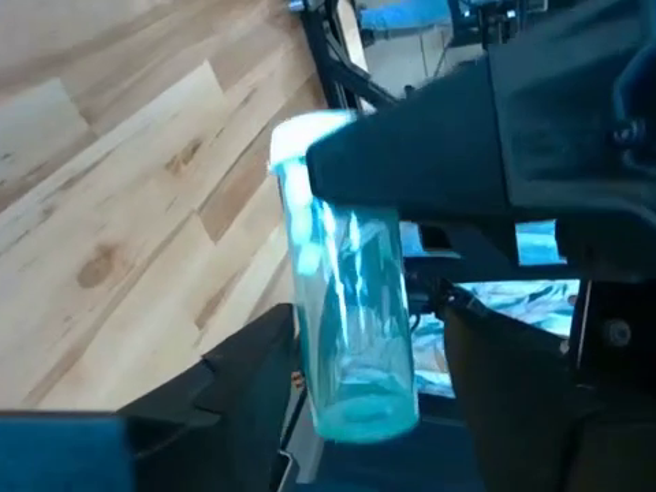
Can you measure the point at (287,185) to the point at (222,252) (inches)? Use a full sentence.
The direct distance between the point at (287,185) and the point at (222,252) works out to 12.7 in.

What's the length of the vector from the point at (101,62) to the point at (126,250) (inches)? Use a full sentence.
The point at (101,62) and the point at (126,250) are 5.1 in apart.

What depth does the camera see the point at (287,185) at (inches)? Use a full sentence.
In camera coordinates, the point at (287,185) has a depth of 4.2 in.

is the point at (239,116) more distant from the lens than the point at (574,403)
Yes

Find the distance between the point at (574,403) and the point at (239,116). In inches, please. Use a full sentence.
The point at (574,403) and the point at (239,116) are 16.7 in apart.

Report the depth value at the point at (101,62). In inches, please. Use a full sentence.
The distance between the lens and the point at (101,62) is 11.9 in.

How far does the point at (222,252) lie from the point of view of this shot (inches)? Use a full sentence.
The point at (222,252) is at a depth of 16.4 in.

